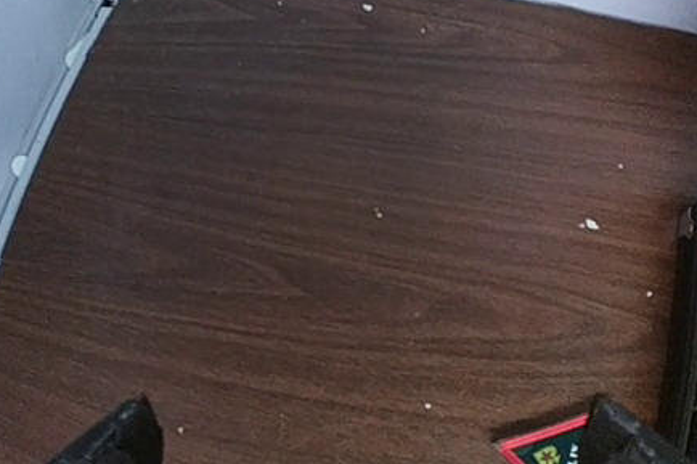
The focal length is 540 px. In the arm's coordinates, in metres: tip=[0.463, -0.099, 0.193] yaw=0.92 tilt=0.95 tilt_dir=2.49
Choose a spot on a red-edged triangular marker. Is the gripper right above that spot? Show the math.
Red-edged triangular marker: at (546, 455)
Going straight down, the gripper lands at: (368, 442)
Gap right in the image ≈ 0.093 m
Gap up in the image ≈ -0.012 m
Image right, in the arm's axes = (cos(yaw), sin(yaw)) = (cos(0.92), sin(0.92)) = (0.606, 0.796)
Image up, in the arm's axes = (-sin(yaw), cos(yaw)) = (-0.796, 0.606)
Move = gap right * image right + gap up * image up = 0.093 * (0.606, 0.796) + (-0.012) * (-0.796, 0.606) = (0.066, 0.067) m
Goal = tip + move = (0.463, -0.099) + (0.066, 0.067) = (0.529, -0.032) m
Distance to move = sqrt(0.066^2 + 0.067^2) = 0.094 m
Lined up (within 0.02 m)? 0.094 >= 0.02, so no
